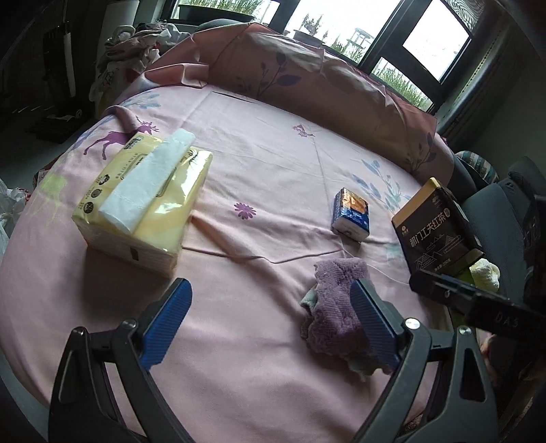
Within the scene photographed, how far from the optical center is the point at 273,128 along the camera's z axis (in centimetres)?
38.0

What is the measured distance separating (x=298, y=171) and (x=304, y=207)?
2.97 inches

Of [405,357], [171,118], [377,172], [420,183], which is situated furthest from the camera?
[420,183]

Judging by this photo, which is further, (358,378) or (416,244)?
(416,244)

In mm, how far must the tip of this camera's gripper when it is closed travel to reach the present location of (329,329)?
72

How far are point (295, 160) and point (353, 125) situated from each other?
1.098ft

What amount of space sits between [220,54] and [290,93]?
224 millimetres

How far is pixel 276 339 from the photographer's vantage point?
15.6 cm

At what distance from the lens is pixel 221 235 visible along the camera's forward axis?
19.7 cm

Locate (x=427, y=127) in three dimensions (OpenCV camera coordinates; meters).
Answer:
(0.557, -0.349, 0.549)

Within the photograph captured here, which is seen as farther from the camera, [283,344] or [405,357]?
[283,344]

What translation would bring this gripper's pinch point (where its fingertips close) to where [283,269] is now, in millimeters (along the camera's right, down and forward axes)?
(10, 11, 74)

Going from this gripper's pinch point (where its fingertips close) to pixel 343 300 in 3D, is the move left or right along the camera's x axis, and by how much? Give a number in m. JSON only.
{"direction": "right", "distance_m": 0.061}

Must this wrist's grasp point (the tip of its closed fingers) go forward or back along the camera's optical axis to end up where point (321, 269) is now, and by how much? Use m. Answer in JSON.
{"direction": "forward", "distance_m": 0.058}

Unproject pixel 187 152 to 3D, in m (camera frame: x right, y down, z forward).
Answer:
(-0.079, -0.065, 0.173)

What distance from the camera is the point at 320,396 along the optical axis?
0.130 metres

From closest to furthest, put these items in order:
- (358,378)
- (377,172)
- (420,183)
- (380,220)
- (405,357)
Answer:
(405,357)
(358,378)
(380,220)
(377,172)
(420,183)

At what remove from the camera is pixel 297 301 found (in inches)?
7.36

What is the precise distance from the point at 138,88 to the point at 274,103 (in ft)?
1.165

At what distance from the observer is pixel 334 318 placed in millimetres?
153

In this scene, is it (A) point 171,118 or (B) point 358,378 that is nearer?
(B) point 358,378

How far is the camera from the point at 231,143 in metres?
0.297

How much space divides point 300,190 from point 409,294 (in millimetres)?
230

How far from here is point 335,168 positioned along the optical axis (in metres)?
0.380

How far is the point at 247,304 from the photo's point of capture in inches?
6.61

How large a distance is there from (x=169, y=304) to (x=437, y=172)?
2.997 ft

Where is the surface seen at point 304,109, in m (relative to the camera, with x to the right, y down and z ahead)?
(0.086, -0.312, 0.510)
